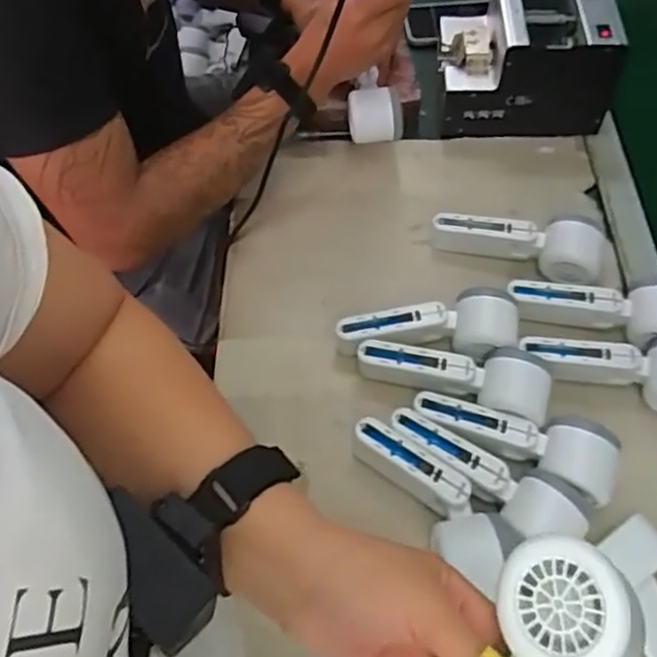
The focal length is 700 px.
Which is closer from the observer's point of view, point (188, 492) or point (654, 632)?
point (188, 492)

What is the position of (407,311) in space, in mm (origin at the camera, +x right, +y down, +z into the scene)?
(74, -22, 655)

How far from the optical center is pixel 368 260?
0.724 meters

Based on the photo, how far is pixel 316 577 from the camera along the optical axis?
35.6 centimetres

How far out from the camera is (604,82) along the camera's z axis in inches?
27.06

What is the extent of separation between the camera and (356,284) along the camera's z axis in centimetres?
71.1

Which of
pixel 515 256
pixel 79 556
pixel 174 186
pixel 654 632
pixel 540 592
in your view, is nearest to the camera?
pixel 79 556

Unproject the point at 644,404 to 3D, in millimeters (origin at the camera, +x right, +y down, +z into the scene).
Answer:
(281, 60, 643)

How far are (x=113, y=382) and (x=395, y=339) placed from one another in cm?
32.4

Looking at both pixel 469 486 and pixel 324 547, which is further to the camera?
pixel 469 486

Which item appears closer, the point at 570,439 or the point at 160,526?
the point at 160,526

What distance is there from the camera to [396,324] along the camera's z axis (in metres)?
0.655

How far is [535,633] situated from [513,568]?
0.086 feet

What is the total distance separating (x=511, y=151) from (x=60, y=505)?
0.643 meters

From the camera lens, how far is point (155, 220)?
25.29 inches

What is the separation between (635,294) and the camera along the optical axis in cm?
64.8

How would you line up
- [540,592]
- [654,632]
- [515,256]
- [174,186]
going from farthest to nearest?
[515,256] → [174,186] → [654,632] → [540,592]

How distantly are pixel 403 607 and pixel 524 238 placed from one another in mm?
426

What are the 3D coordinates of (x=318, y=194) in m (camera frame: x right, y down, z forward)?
(-0.009, -0.152, 0.757)

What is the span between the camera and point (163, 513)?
0.364m

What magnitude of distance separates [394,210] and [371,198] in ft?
0.095

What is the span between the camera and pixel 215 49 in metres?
1.301

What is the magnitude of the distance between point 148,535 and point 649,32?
94.4cm
